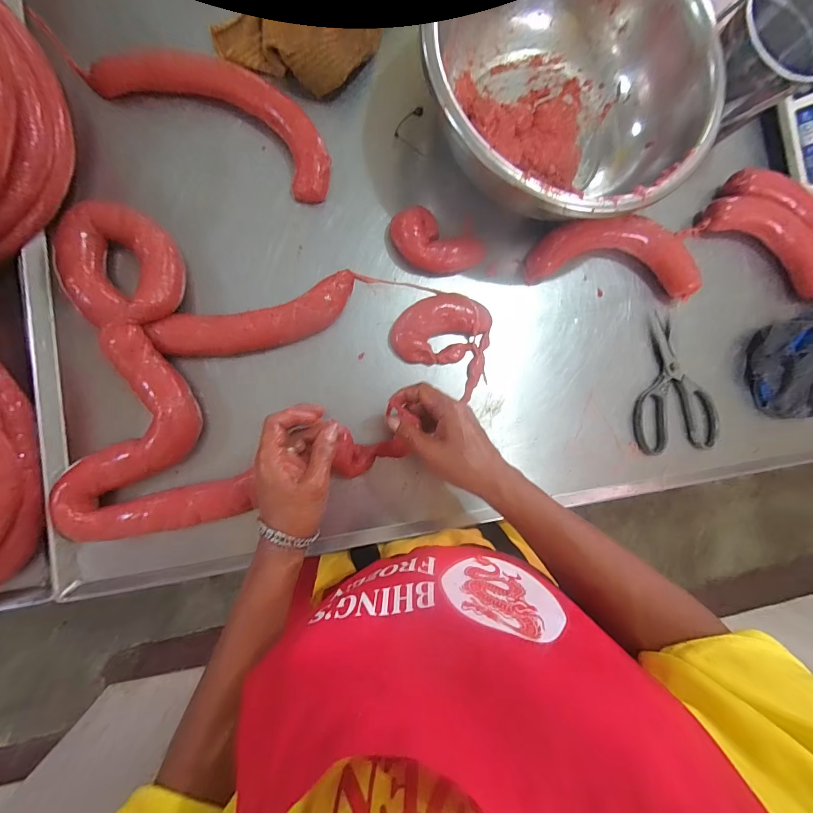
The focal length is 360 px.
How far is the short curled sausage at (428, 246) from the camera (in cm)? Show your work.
Edges: (392, 218), (474, 268)
Real size: about 12.3 cm
Size in the image = sqrt((474 - 392)^2 + (268 - 218)^2) = 96 px
Depth = focal length * real size / size in the image = 360 * 12.3 / 96 = 46.1 cm
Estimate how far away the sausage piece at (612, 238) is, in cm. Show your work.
Edges: (524, 261), (701, 281)
Real size: about 24.1 cm
Size in the image = sqrt((701 - 524)^2 + (281 - 261)^2) = 178 px
Depth = focal length * real size / size in the image = 360 * 24.1 / 178 = 48.7 cm
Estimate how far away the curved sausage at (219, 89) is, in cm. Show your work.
Edges: (91, 65), (328, 190)
Real size: about 32.1 cm
Size in the image = sqrt((328 - 91)^2 + (190 - 65)^2) = 268 px
Depth = focal length * real size / size in the image = 360 * 32.1 / 268 = 43.1 cm
